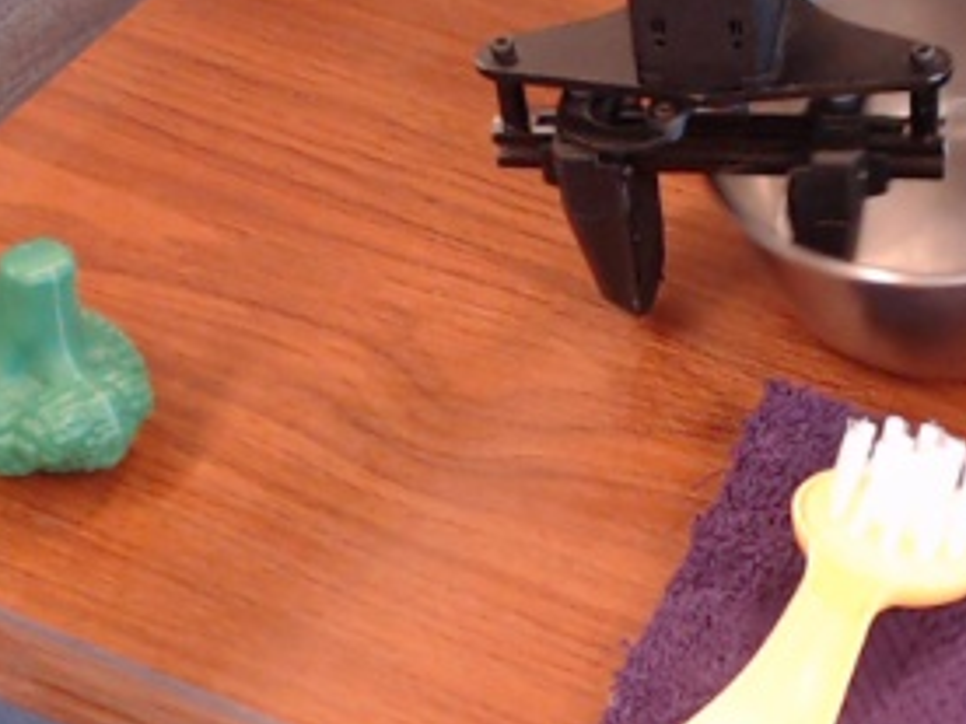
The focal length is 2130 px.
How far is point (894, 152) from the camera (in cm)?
46.1
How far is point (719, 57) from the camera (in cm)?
44.3
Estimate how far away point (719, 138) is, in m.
0.465
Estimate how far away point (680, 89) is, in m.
0.448
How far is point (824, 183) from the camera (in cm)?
45.8
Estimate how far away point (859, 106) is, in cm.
45.8
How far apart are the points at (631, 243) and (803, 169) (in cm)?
4.7
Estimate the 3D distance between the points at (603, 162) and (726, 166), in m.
0.028
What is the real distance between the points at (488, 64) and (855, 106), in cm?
8.0
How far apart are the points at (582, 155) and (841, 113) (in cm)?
5.7
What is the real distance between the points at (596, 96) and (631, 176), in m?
0.020
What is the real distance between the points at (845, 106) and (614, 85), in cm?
5.0
